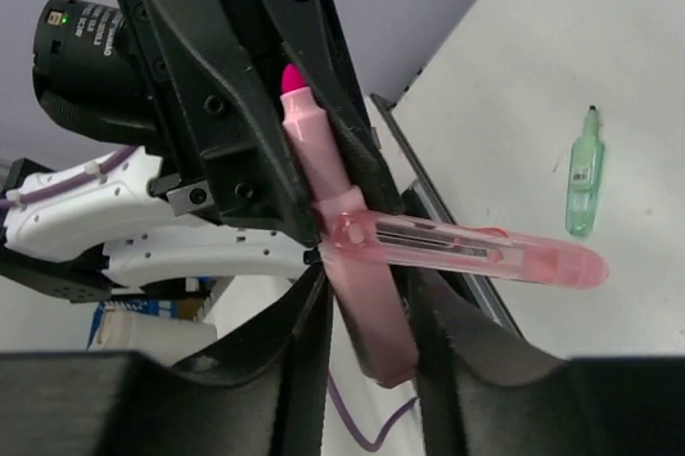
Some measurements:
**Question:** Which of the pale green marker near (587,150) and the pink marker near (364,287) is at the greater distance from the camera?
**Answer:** the pale green marker

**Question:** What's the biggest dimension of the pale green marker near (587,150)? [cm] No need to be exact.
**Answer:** 12 centimeters

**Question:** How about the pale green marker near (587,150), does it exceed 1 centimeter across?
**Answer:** yes

